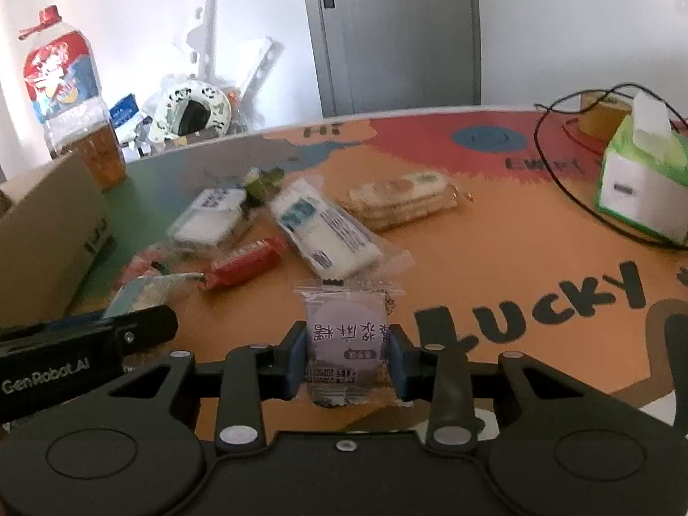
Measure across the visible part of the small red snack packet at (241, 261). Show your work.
Physical size ≈ 2.2 cm
Endpoints: (236, 250), (249, 279)
Size in the image = √((249 - 236)² + (279 - 250)²) = 32 px
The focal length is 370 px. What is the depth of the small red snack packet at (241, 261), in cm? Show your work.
Depth = focal length · physical size / size in the image = 370 · 2.2 / 32 = 25.4 cm
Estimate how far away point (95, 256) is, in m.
0.304
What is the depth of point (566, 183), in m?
0.304
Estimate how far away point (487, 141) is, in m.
0.394
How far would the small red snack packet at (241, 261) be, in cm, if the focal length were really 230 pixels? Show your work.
Depth = focal length · physical size / size in the image = 230 · 2.2 / 32 = 15.8 cm
